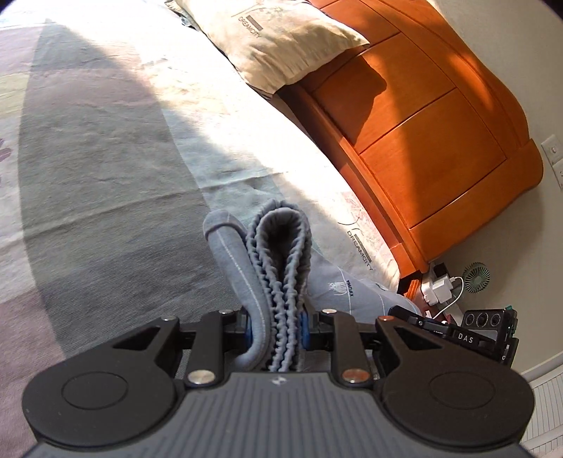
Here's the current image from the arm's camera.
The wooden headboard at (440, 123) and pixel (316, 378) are 0.77 m apart.
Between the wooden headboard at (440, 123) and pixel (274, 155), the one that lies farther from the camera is the wooden headboard at (440, 123).
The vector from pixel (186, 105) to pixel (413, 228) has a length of 0.64 m.
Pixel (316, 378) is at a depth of 0.06 m.
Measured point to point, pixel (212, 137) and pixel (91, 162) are 0.21 m apart.
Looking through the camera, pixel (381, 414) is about 0.04 m away.
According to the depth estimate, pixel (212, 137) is 0.39 m from the camera.
